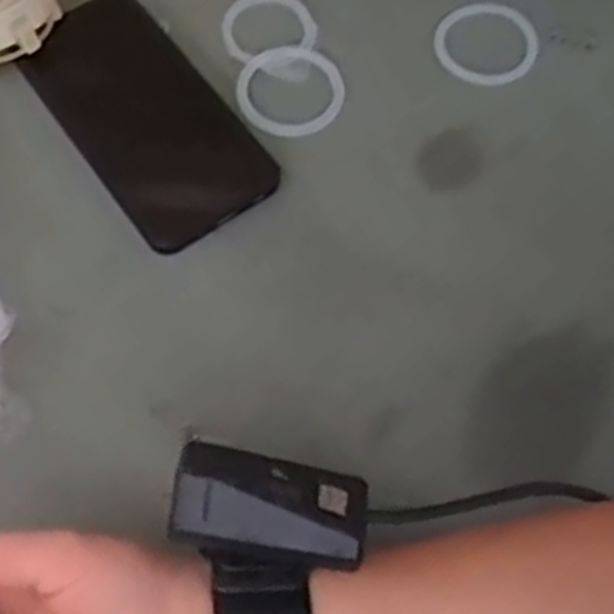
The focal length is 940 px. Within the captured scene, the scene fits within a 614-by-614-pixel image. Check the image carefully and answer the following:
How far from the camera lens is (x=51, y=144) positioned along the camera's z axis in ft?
1.617

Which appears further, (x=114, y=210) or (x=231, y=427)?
(x=114, y=210)

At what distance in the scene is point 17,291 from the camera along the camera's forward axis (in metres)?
0.440

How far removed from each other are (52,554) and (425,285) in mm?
210

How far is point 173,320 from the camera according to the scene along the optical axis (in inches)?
17.71

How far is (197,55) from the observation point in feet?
1.713

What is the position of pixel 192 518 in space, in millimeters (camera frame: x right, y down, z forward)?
(-40, 74, 332)

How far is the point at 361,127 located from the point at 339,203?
50mm

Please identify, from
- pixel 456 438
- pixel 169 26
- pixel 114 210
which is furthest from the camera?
pixel 169 26

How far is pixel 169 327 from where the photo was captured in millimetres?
449

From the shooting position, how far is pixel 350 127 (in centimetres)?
49.7

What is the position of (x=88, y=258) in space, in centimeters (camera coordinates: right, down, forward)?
(-10.6, -2.3, 45.4)

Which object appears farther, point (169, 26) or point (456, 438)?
point (169, 26)

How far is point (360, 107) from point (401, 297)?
0.386ft

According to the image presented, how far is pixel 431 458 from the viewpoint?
42.3cm

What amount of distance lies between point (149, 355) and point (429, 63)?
9.04 inches

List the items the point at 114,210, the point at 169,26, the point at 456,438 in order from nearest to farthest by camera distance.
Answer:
the point at 456,438 < the point at 114,210 < the point at 169,26

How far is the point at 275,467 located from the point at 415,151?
0.702 ft

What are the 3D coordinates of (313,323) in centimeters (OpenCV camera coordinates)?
(0.3, 0.8, 44.5)

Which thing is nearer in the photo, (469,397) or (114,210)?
(469,397)

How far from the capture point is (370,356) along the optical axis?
0.434 metres

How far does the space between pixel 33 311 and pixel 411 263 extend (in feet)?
0.596

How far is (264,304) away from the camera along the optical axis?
0.452 meters
